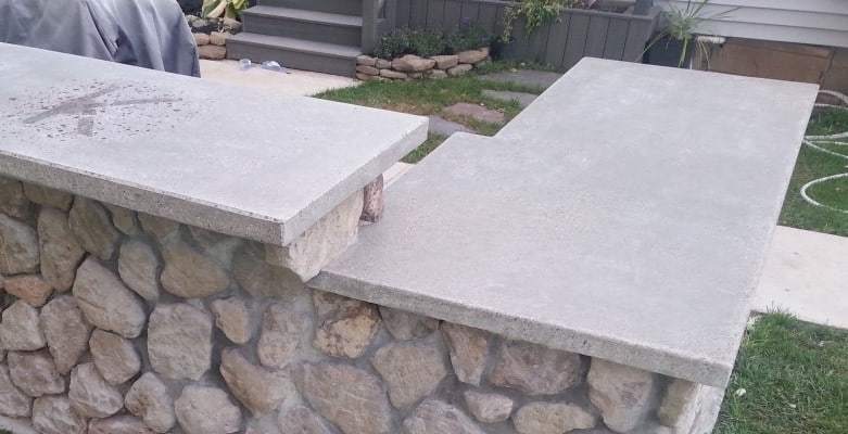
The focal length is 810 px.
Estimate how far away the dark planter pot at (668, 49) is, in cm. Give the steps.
Edges: (646, 48), (694, 55)
Actual span ≈ 36.2 cm
Span in the image = √((694 - 646)² + (55 - 48)²) = 49 px
Depth = focal length × actual span / span in the image = 810 × 36.2 / 49 = 598.4 cm
